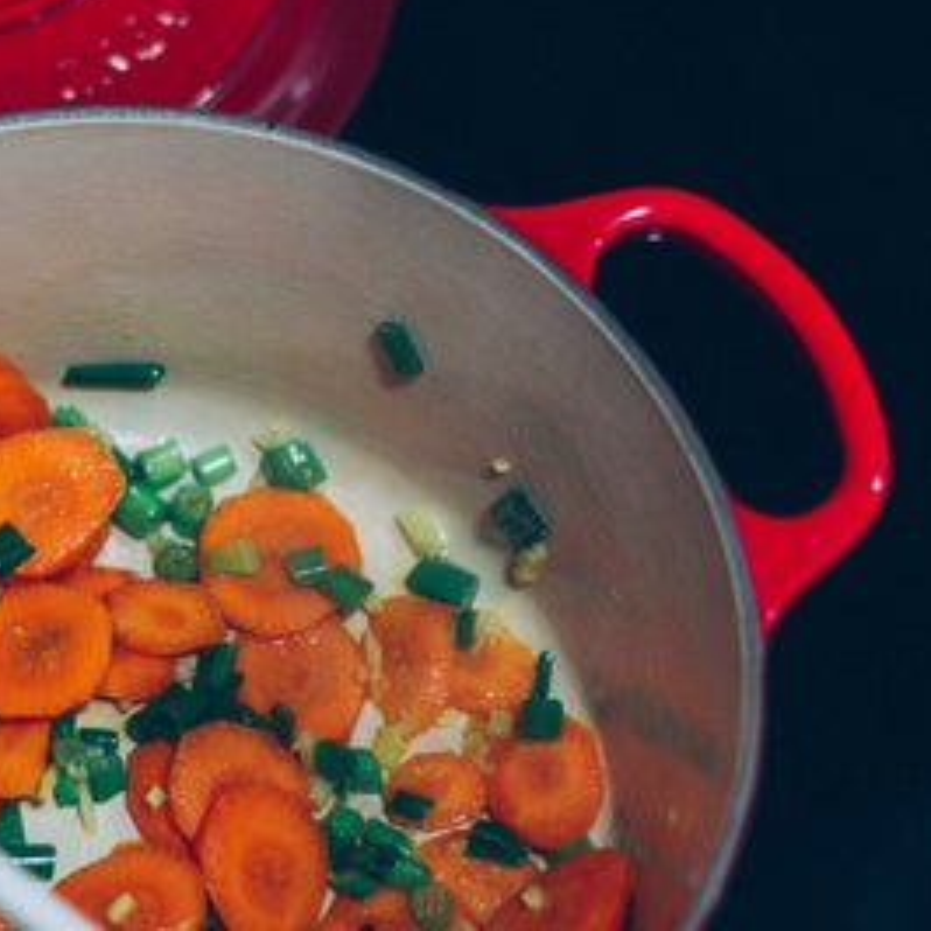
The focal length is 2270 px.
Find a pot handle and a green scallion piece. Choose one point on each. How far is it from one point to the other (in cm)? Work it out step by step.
Pot handle: pixel (810, 327), depth ≈ 42.1 cm
Green scallion piece: pixel (117, 376), depth ≈ 48.5 cm
Offset across the image ≈ 13.3 cm
Depth offset = 48.5 − 42.1 = 6.4 cm
Total distance = √(offset across the image² + depth offset²) = √(13.3² + 6.4²) = 14.8 cm
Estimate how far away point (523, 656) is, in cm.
47.1
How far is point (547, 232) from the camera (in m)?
0.43
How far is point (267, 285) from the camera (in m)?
0.47
